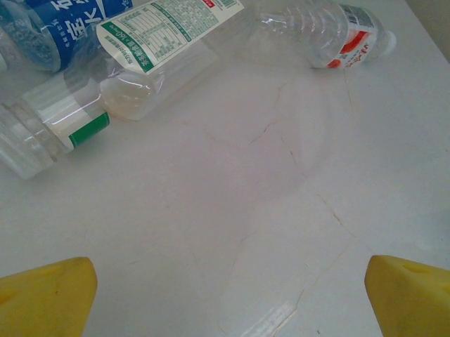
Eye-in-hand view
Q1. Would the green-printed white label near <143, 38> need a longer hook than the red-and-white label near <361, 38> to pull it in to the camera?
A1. no

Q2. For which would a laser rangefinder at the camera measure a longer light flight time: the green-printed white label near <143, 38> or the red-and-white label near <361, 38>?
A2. the red-and-white label

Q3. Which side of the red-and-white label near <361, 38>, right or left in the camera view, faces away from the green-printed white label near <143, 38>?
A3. right

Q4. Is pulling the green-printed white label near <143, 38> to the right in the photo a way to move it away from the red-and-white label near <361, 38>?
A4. no

